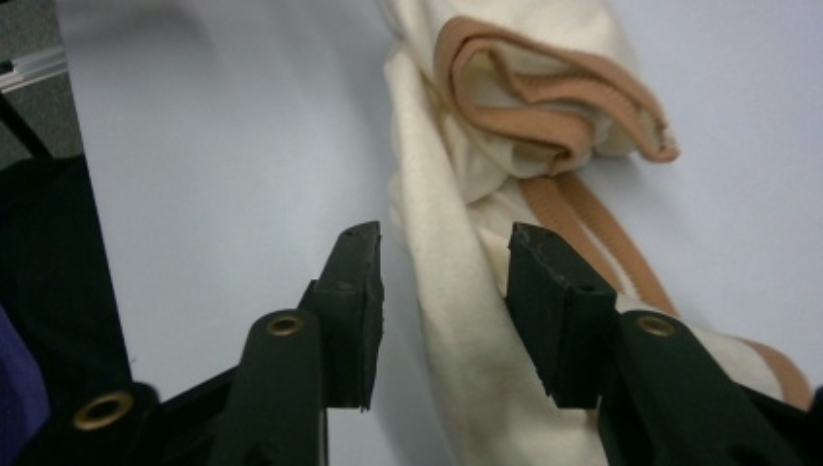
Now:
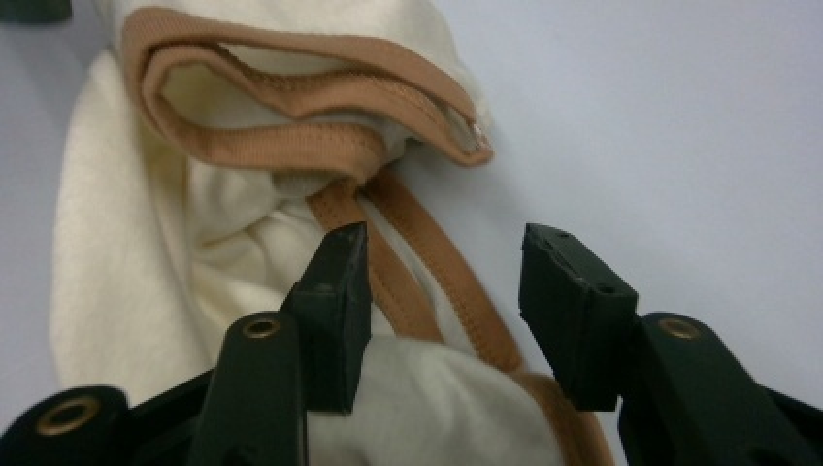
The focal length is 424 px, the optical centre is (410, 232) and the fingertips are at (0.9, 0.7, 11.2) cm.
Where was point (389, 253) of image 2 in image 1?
[586, 240]
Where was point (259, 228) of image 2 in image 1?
[480, 205]
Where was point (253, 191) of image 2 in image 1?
[488, 168]
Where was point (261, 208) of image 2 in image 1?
[490, 185]
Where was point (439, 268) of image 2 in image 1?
[622, 258]
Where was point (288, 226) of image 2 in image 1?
[502, 206]
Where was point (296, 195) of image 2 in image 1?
[521, 173]
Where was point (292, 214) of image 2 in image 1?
[507, 195]
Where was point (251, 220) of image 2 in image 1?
[482, 194]
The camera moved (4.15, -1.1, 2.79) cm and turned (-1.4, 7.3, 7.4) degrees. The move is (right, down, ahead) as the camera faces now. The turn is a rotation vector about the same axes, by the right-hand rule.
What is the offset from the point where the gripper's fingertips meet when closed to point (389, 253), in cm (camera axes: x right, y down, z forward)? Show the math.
Match in image 1: (586, 240)
Lens distortion: small
Corrected for the turn = (586, 240) rotated by (1.4, -7.3, -7.4) degrees = (525, 211)
Parallax in x = 525 − 389 = 136 px
Pixels from centre = 525 − 410 = 115 px
Depth = (focal length × move right − pixels from centre × move ahead) ÷ parallax = (424 × 4.15 − 115 × 2.79) ÷ 136 = (1759.6 − 320.85) ÷ 136 = 1438.75 ÷ 136 = 10.6 cm
Right of the camera = (x − centre x) × depth ÷ focal length = (389 − 410) × 10.6 ÷ 424 = -0.5 cm
Down from the camera = (y − centre y) × depth ÷ focal length = (253 − 232) × 10.6 ÷ 424 = 0.5 cm
From the fingertips = (right, down, depth) − fingertips = (-0.5, 0.5, 10.6) − (0.9, 0.7, 11.2) = (-1.4, -0.2, -0.6) cm
Between the fingers? yes
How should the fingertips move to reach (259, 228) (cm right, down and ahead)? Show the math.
Match in image 1: (480, 205)
Lens distortion: small
Corrected for the turn = (480, 205) rotated by (1.4, -7.3, -7.4) degrees = (421, 190)
Parallax in x = 421 − 259 = 162 px
Pixels from centre = 421 − 410 = 11 px
Depth = (focal length × move right − pixels from centre × move ahead) ÷ parallax = (424 × 4.15 − 11 × 2.79) ÷ 162 = (1759.6 − 30.69) ÷ 162 = 1728.91 ÷ 162 = 10.7 cm
Right of the camera = (x − centre x) × depth ÷ focal length = (259 − 410) × 10.7 ÷ 424 = -3.8 cm
Down from the camera = (y − centre y) × depth ÷ focal length = (228 − 232) × 10.7 ÷ 424 = -0.1 cm
From the fingertips = (right, down, depth) − fingertips = (-3.8, -0.1, 10.7) − (0.9, 0.7, 11.2) = (-4.7, -0.8, -0.5) cm
Between the fingers? maybe
